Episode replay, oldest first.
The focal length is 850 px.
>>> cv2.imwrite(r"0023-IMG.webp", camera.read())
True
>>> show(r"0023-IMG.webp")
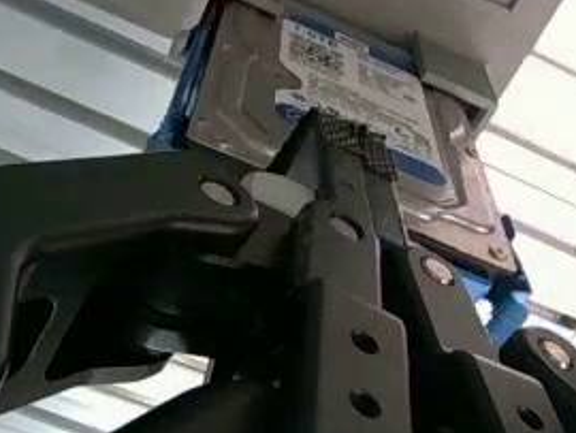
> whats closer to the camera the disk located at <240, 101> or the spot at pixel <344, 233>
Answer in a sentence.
Pretty sure it's the spot at pixel <344, 233>.
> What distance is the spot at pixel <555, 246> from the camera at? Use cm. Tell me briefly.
Approximately 42.5 centimetres.
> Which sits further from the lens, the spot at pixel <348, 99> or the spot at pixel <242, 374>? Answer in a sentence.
That's the spot at pixel <348, 99>.
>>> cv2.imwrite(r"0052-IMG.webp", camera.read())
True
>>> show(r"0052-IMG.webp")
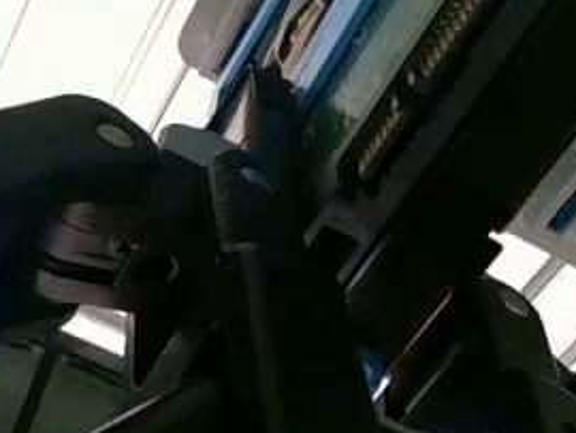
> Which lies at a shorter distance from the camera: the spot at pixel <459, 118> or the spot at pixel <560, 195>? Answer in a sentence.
I'd say the spot at pixel <459, 118>.
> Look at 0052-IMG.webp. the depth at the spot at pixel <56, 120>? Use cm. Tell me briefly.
10.4 centimetres.
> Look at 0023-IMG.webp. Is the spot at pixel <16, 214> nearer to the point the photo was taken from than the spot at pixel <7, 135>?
Yes
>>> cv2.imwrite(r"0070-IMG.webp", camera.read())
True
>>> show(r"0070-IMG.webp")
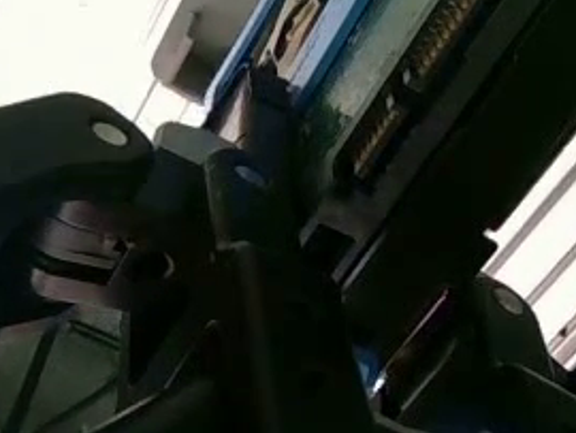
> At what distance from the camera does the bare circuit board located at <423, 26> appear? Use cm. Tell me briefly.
11.8 centimetres.
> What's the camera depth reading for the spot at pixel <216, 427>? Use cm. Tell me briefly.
8.0 centimetres or so.
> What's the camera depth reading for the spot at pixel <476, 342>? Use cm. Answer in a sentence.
The depth is 11.8 centimetres.
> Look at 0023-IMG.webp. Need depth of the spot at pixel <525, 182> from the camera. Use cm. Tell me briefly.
Close to 40.4 centimetres.
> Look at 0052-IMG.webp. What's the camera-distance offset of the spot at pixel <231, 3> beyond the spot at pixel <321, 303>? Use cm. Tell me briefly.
Approximately 21.5 centimetres.
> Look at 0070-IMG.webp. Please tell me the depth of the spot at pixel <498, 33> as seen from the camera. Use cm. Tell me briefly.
10.9 centimetres, roughly.
